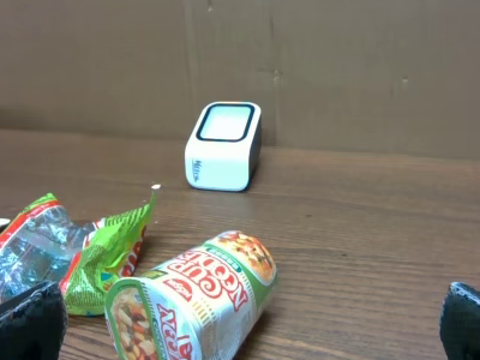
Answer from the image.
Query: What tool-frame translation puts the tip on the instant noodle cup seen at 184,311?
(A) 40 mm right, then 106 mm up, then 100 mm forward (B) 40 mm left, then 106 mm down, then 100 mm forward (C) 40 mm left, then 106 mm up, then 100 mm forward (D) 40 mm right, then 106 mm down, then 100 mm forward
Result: (B) 40 mm left, then 106 mm down, then 100 mm forward
